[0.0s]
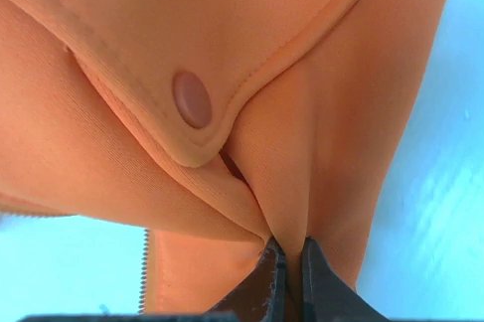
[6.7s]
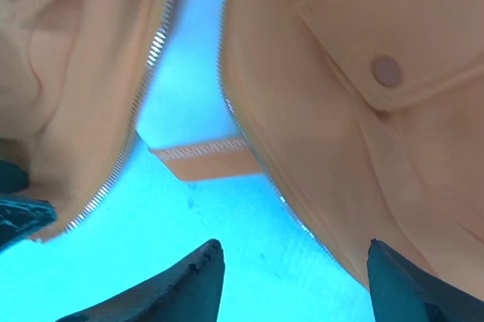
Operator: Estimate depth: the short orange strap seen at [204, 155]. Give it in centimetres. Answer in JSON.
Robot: {"estimate_cm": 22.3}
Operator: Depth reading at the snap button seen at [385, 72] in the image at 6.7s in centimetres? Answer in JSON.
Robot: {"estimate_cm": 19.4}
